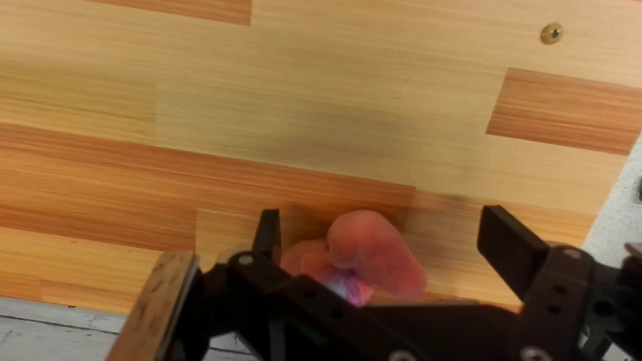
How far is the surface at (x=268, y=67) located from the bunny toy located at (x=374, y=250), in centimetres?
The distance separating the surface at (x=268, y=67) and the bunny toy located at (x=374, y=250) is roughly 9.2 centimetres.
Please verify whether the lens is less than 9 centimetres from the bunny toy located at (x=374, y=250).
No.
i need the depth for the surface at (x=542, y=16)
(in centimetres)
The camera is separated from the surface at (x=542, y=16) by 14.2 centimetres.
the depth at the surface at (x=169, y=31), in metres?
The depth of the surface at (x=169, y=31) is 0.153 metres.
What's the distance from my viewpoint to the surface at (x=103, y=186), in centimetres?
From the viewpoint of this photo, the surface at (x=103, y=186) is 18.4 centimetres away.
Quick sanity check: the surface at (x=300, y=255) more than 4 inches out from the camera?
Yes.
